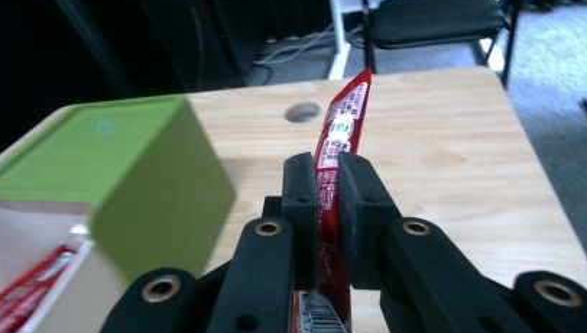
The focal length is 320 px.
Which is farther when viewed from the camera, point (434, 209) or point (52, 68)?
point (52, 68)

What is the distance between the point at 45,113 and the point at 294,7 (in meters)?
1.55

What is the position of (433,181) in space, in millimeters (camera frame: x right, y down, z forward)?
(134, 15, 301)

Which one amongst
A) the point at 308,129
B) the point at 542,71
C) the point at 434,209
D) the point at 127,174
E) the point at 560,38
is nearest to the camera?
the point at 127,174

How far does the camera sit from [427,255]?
0.06 m

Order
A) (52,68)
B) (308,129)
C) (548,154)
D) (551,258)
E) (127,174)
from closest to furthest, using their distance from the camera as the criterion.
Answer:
(127,174)
(551,258)
(308,129)
(548,154)
(52,68)

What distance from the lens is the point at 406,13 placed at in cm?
101.8

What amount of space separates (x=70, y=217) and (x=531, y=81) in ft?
5.39

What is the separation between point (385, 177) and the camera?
319 millimetres

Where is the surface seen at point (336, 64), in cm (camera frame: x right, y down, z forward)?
(24.2, -57.8, 177.8)

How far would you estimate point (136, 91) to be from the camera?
62.10 inches

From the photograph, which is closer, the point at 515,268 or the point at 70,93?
the point at 515,268

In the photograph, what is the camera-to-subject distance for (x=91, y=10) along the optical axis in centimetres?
135.8

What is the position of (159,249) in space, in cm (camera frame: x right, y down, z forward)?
(-9.8, 6.1, 23.0)

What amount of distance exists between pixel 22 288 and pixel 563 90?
65.53 inches

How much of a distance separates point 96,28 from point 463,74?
150.2 cm

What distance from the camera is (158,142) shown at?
232mm

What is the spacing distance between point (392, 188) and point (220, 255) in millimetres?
176

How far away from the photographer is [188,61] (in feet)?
5.02

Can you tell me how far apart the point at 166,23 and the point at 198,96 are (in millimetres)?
1068

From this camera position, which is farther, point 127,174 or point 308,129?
point 308,129

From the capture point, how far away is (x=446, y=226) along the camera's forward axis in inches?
10.38

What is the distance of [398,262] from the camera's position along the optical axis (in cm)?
6.6
